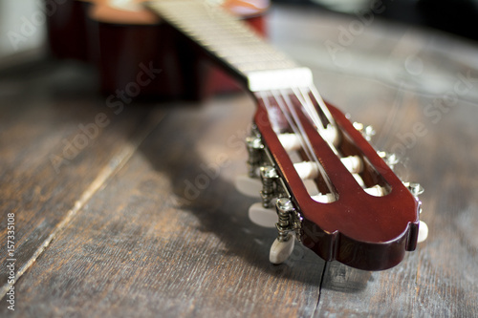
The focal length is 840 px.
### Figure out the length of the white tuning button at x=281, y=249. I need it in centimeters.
around 2.0 cm

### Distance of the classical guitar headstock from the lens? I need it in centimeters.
around 47.5 cm

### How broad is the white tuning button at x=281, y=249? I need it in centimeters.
around 1.1 cm

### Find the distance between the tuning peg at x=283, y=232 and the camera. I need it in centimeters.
around 47.2 cm

